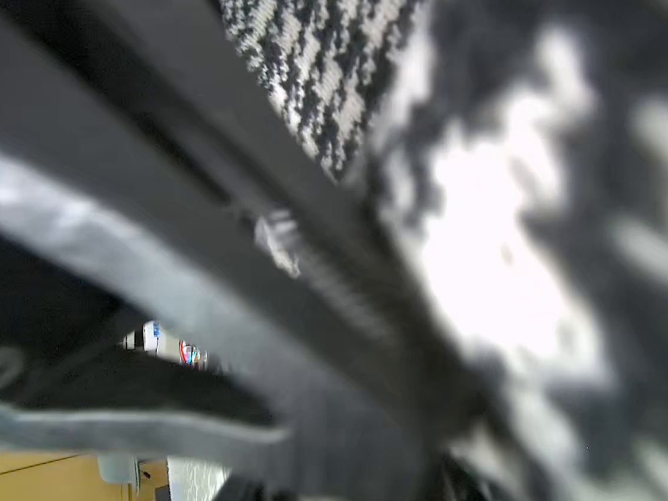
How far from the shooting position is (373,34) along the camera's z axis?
101 mm

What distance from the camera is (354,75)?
111mm

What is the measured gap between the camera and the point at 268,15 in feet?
0.55

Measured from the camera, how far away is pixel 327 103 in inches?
4.86

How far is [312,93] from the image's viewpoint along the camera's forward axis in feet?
0.43

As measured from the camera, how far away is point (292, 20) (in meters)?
0.15

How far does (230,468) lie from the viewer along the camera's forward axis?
6.3cm

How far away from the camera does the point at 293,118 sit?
0.15 metres

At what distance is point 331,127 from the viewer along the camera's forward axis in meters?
0.12
